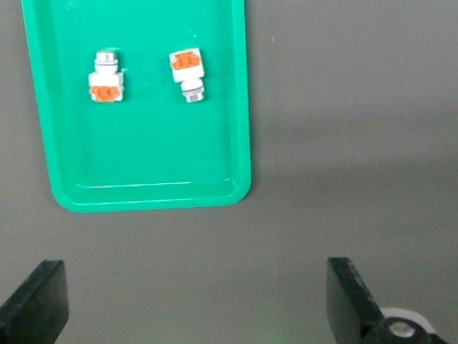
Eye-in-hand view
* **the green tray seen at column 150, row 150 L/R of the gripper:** left
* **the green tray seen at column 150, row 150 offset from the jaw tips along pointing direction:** 17 in
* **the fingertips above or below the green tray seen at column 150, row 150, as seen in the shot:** below
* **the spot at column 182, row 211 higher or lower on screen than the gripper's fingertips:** higher
